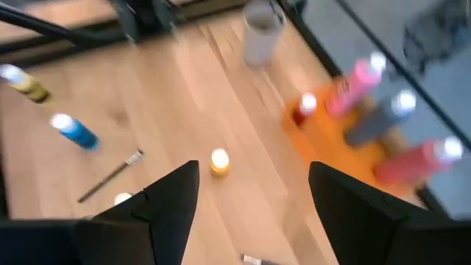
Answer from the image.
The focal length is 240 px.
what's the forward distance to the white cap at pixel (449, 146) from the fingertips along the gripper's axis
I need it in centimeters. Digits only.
23.1
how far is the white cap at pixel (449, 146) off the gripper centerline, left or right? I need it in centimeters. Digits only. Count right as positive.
+31.3
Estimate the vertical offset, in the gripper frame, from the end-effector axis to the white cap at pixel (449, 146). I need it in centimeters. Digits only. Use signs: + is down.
+9.3
